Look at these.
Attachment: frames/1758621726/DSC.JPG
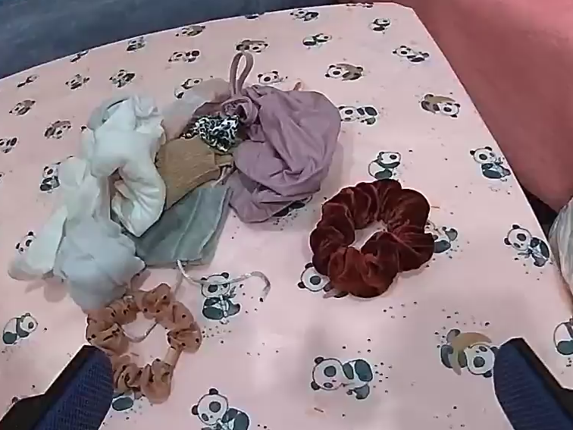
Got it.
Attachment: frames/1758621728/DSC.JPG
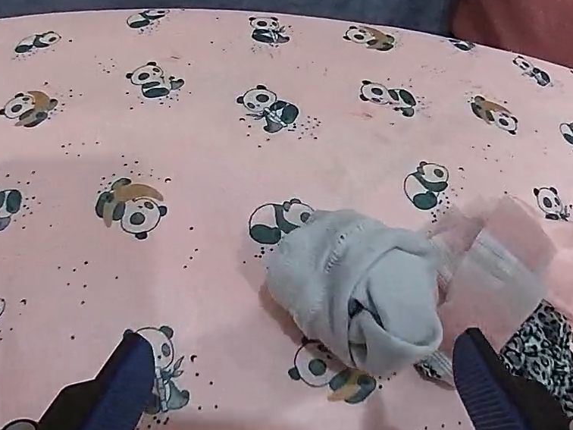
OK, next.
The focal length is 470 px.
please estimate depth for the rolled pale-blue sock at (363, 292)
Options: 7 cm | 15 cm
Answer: 15 cm
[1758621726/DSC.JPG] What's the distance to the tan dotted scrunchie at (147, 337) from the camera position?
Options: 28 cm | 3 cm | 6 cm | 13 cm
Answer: 28 cm
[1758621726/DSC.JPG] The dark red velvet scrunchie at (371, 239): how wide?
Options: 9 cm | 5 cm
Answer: 9 cm
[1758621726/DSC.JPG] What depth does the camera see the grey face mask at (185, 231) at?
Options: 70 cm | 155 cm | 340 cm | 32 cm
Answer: 32 cm
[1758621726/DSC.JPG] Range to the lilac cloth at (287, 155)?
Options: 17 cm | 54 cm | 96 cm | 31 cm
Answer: 31 cm
